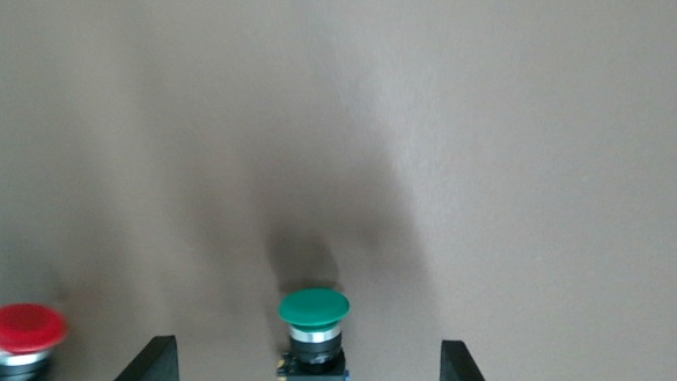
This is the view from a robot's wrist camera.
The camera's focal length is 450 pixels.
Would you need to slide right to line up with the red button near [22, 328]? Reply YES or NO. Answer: NO
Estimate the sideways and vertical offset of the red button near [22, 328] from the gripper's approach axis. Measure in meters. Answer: Move the gripper 0.162 metres to the left and 0.025 metres down.
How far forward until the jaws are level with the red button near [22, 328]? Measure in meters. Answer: 0.076 metres from the fingertips.
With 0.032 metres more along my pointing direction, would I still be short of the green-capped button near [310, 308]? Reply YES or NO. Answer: YES
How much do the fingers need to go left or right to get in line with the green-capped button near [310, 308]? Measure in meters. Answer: Maybe 0.006 metres to the left.
